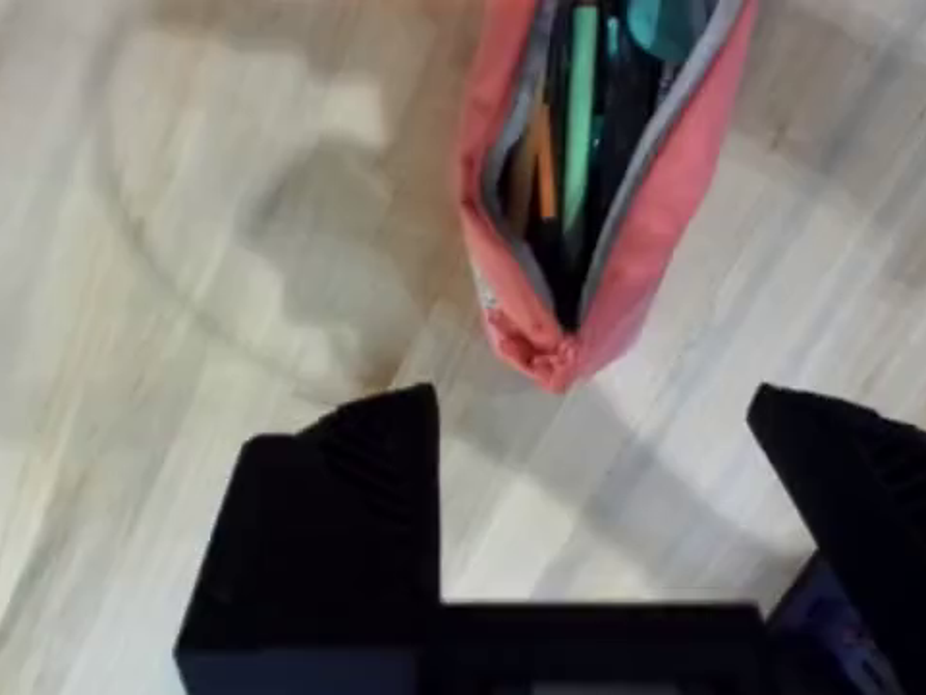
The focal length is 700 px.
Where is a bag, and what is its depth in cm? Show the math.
Location: (637, 195)
Edge pixels: (458, 151), (697, 205)
Size in the image = √((697 - 458)² + (205 - 151)²) = 245 px
Physical size ≈ 10.0 cm
Depth = focal length · physical size / size in the image = 700 · 10.0 / 245 = 28.6 cm
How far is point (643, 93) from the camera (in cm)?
31.8
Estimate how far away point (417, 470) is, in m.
0.159
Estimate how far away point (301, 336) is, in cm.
36.9
